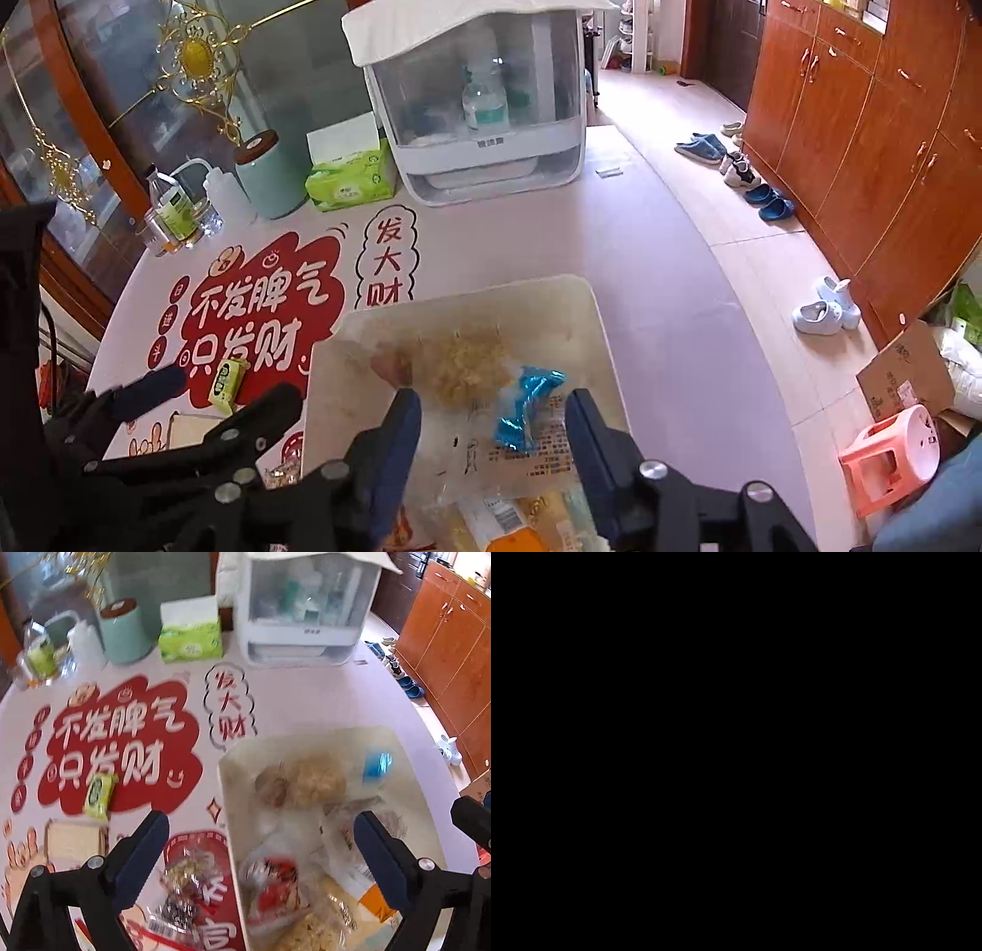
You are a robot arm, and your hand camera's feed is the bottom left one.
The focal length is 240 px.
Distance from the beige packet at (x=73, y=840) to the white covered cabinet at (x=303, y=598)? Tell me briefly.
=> Just about 54.2cm.
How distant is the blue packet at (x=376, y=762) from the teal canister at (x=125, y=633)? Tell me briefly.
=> Around 52.2cm.
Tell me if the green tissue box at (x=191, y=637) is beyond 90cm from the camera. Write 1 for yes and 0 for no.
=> 0
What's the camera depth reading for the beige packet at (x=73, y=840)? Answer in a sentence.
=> The beige packet at (x=73, y=840) sits about 26.8cm away.
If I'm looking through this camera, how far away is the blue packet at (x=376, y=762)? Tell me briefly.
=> Looks like 29.0cm.
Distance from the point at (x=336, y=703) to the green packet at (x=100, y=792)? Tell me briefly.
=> Around 42.9cm.
